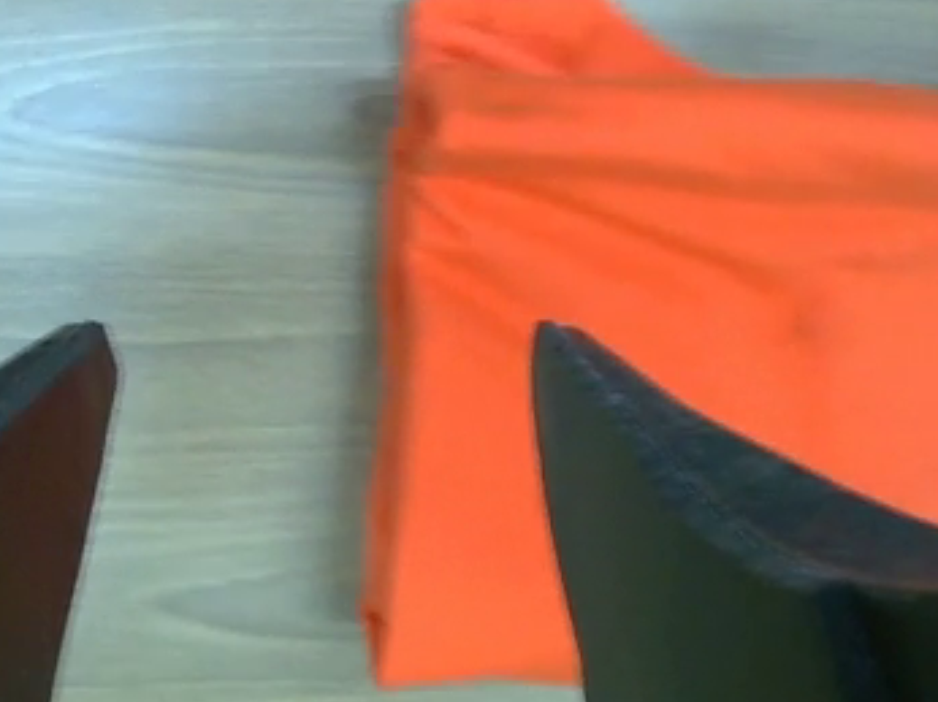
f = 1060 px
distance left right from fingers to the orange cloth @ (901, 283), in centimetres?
right by 17.0 centimetres

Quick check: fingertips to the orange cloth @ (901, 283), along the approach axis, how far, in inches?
4.2 inches

